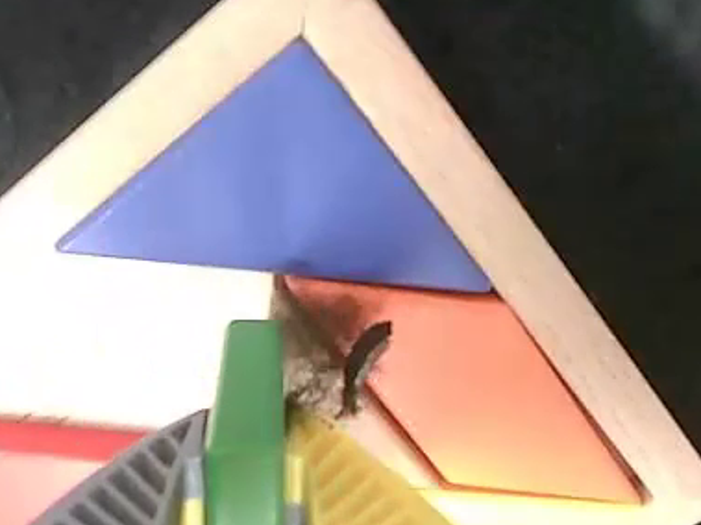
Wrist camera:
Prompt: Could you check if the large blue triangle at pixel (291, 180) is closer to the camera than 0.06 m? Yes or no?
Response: no

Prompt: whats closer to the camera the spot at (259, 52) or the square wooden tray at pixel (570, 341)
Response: spot at (259, 52)

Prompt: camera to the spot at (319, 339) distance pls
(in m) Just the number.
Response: 0.138

